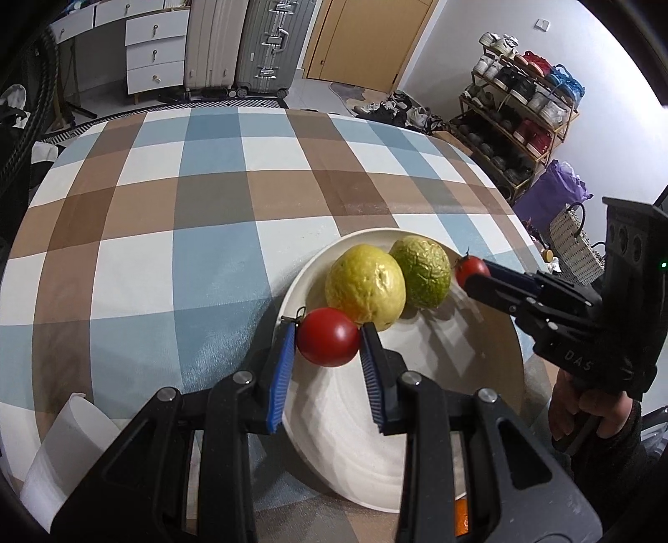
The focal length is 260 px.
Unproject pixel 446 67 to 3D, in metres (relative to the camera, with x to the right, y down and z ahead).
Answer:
(0.988, -1.610, 1.492)

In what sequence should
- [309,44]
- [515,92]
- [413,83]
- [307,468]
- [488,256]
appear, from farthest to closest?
1. [413,83]
2. [309,44]
3. [515,92]
4. [488,256]
5. [307,468]

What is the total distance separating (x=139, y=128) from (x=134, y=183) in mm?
115

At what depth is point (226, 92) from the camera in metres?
1.16

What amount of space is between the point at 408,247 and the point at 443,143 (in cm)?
38.3

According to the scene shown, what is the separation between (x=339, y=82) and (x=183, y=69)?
1357 mm

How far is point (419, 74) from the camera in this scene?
176.2 centimetres

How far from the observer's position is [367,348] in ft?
0.34

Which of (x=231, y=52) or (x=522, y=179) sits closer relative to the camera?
(x=231, y=52)

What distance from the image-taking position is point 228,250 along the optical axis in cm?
17.1

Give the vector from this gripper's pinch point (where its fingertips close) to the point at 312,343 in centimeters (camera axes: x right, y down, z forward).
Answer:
(-0.6, 0.2, -1.8)

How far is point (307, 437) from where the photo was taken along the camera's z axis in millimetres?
107

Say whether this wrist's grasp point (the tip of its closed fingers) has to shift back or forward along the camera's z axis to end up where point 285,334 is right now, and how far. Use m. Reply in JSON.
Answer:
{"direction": "back", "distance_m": 0.022}

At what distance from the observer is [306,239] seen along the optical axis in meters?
0.20

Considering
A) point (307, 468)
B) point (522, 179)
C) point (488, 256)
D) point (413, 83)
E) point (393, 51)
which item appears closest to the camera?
point (307, 468)

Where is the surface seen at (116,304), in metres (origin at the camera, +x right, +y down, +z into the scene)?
(-0.137, 0.027, 0.124)

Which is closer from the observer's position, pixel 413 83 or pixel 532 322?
pixel 532 322

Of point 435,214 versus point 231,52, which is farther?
point 231,52

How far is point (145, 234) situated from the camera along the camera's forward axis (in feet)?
0.52

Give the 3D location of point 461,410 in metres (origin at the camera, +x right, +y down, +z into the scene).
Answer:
(0.043, 0.048, 0.064)

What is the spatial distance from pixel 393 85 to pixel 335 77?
0.60 m

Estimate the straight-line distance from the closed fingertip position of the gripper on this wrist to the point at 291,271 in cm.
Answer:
6.0

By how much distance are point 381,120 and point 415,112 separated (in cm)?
48.0

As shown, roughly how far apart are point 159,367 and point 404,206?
0.26 metres

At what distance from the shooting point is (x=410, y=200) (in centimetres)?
26.8

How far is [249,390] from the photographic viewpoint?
75 millimetres

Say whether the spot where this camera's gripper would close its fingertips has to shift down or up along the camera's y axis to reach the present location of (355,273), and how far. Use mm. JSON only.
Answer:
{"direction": "up", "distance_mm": 29}
